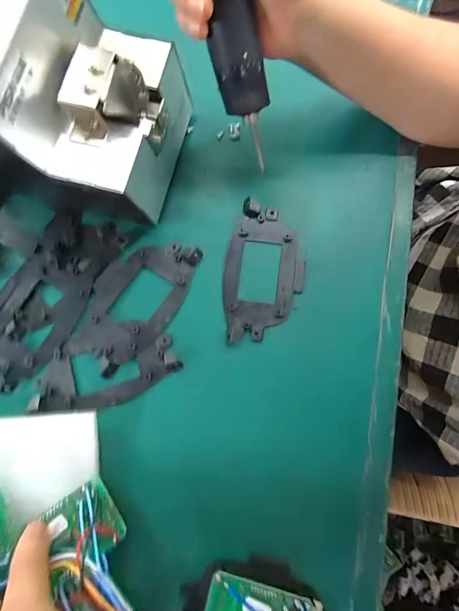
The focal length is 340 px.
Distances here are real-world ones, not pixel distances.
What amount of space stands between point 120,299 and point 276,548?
23.5 cm

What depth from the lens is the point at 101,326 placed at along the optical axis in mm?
308

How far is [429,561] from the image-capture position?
34.77 inches

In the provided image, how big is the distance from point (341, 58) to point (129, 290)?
24.8cm

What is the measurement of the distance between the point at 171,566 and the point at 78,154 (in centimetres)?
31.5

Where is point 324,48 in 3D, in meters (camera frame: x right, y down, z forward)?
(0.067, -0.181, 0.215)

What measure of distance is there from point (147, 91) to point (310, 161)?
0.16 metres

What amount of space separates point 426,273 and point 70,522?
0.42 meters

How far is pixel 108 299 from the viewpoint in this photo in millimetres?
309

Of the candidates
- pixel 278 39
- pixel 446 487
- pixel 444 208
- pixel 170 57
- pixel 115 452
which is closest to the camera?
pixel 278 39

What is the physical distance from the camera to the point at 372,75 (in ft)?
0.76

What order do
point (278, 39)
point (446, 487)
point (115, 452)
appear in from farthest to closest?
point (446, 487), point (115, 452), point (278, 39)

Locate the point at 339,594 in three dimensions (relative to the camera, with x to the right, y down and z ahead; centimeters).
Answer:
(8.5, 21.3, 27.3)

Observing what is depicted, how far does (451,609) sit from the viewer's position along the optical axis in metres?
0.88

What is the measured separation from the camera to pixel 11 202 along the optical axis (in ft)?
1.07

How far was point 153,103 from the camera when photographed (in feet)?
0.81

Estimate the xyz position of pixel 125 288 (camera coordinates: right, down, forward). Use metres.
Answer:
(-0.088, -0.019, 0.308)

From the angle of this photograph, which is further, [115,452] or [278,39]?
[115,452]

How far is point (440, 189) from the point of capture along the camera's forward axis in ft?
1.43

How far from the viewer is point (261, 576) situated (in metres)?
0.28

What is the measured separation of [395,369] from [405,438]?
0.21 meters

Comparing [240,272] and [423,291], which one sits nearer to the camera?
[240,272]

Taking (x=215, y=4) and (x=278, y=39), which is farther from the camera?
(x=278, y=39)
